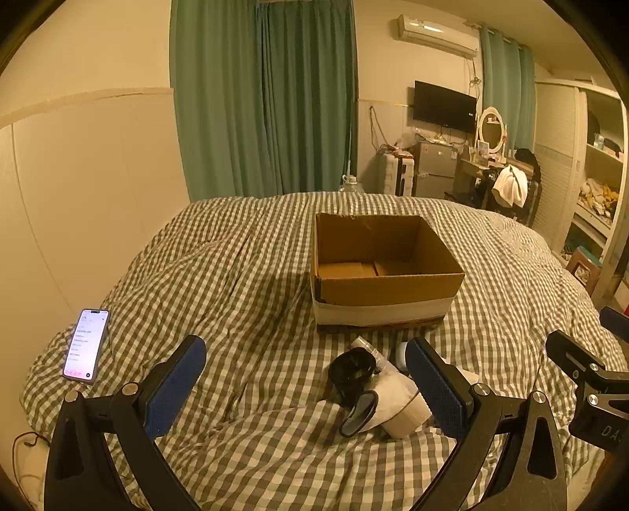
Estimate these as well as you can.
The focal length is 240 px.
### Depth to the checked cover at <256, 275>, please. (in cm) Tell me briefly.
The checked cover at <256, 275> is at a depth of 50.4cm.

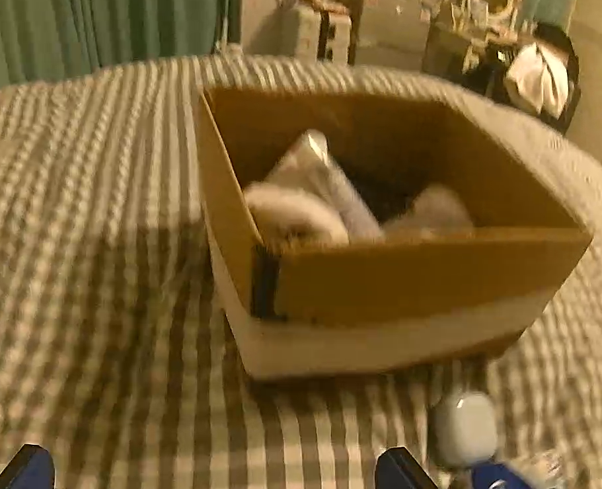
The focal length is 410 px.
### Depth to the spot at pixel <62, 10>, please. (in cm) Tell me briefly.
The spot at pixel <62, 10> is at a depth of 149.3cm.

